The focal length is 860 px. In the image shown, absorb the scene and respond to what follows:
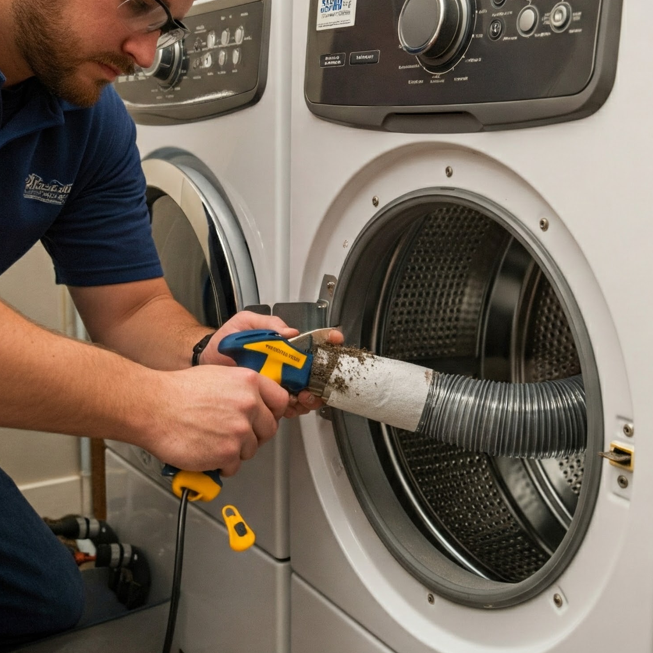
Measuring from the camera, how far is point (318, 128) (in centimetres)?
92

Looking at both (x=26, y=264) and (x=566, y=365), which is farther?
(x=26, y=264)

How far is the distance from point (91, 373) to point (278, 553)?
1.38ft

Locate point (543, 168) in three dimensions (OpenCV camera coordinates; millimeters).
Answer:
(173, -127, 690)

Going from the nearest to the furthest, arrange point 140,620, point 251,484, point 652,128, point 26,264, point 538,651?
point 652,128
point 538,651
point 251,484
point 140,620
point 26,264

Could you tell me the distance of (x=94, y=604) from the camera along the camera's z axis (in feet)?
4.46

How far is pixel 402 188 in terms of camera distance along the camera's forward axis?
32.9 inches

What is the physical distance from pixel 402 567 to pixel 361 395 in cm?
20

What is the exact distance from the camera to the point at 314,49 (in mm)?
915

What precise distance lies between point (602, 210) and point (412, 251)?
12.9 inches

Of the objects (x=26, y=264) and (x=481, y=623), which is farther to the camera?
(x=26, y=264)

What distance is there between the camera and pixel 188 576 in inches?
51.6

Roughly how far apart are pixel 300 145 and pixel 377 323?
0.71ft

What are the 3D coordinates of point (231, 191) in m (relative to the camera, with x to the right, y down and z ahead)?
(-0.12, -0.17, 1.09)

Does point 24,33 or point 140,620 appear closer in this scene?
point 24,33

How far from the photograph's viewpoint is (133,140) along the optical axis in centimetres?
114

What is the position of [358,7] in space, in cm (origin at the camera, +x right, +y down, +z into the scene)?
(3, -32, 85)

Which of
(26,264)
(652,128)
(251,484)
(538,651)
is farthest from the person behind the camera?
(26,264)

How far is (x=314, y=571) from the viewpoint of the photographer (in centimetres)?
102

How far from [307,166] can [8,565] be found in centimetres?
66

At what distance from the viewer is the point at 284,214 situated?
1.00 metres

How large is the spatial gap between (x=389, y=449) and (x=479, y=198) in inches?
13.6

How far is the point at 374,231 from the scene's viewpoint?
87 cm
